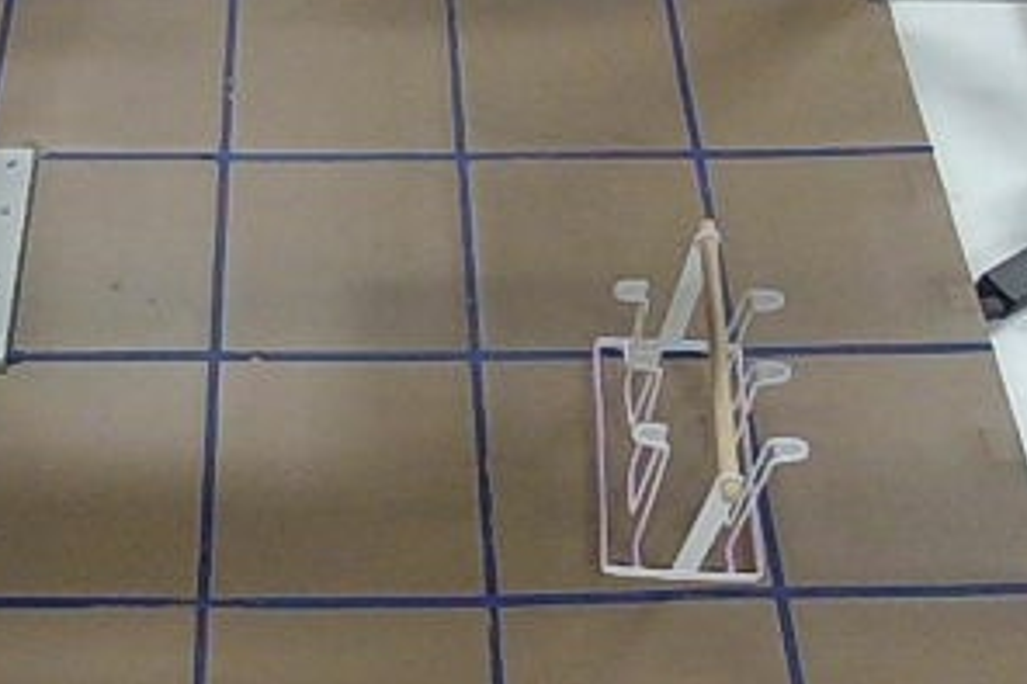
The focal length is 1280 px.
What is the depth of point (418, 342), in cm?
118.8
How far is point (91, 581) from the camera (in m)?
1.070
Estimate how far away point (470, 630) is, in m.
1.049
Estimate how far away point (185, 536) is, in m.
1.088
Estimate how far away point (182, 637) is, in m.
1.045
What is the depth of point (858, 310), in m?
1.198
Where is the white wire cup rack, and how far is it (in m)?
(681, 466), 1.118 m
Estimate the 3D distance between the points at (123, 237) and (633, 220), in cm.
50.0
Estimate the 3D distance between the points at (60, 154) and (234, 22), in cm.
25.0
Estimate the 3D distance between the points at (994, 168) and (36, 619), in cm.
109.8
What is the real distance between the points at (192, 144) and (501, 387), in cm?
41.3
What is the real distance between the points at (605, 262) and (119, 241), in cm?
47.1
